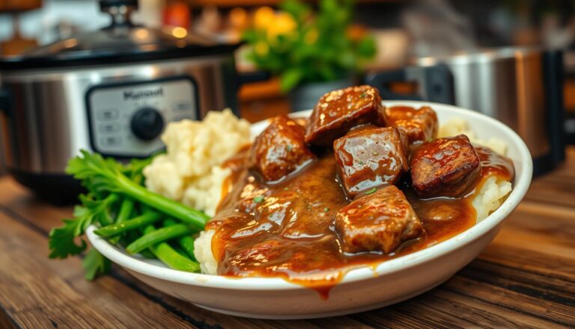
[INFO] the beef cube chunk near (377, 222)_width: 0.045 m.
[INFO] closer one (the green bean near (128, 225), the stainless steel pot near (497, 93)): The green bean.
[INFO] the beef cube chunk near (377, 222) camera distance: 0.479 m.
[INFO] the white bowl range from camera: 0.460 m.
